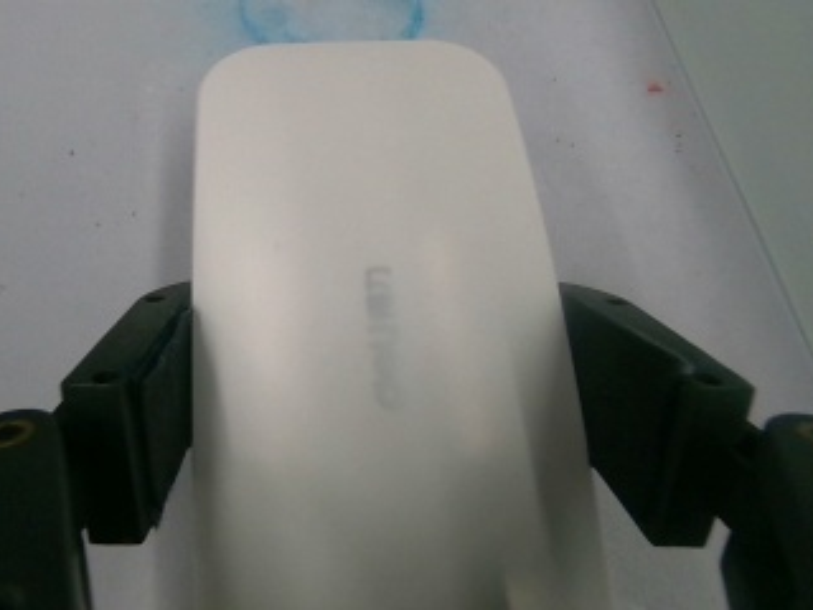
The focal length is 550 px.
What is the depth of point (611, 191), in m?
0.13
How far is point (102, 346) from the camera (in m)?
0.08
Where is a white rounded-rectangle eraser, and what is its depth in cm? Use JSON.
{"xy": [395, 496], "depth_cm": 8.0}
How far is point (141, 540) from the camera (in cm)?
7.2
